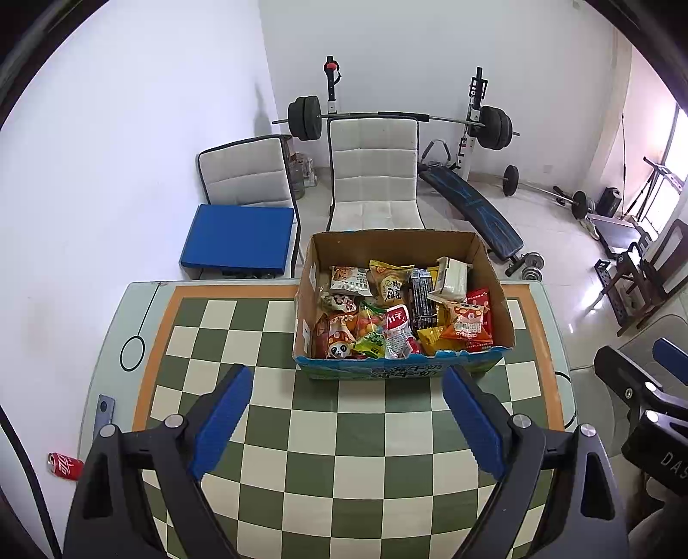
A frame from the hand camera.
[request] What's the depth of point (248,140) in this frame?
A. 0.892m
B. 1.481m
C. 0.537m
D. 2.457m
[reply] A. 0.892m
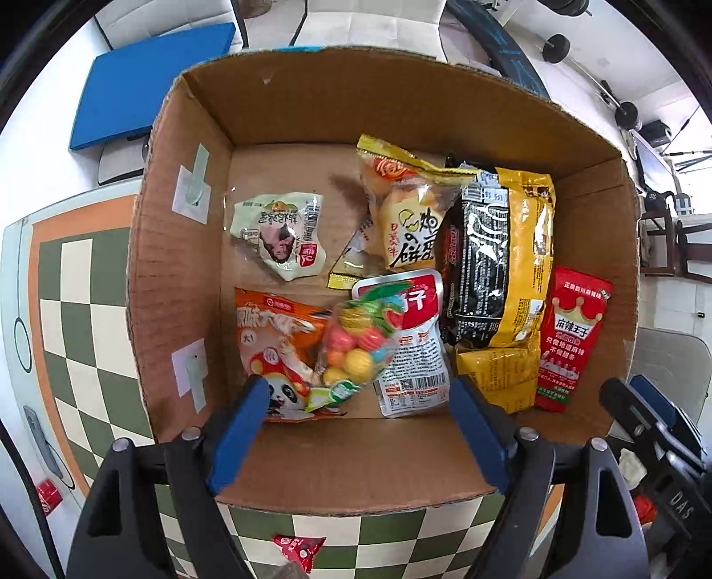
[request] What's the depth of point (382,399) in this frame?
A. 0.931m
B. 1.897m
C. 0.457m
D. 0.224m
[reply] D. 0.224m
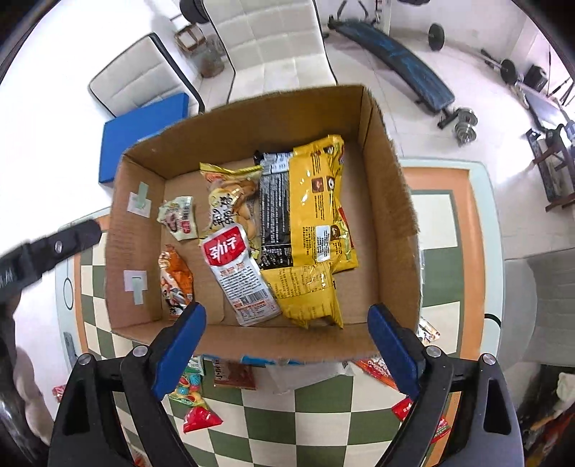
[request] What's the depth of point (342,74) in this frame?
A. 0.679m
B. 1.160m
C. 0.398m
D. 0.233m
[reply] B. 1.160m
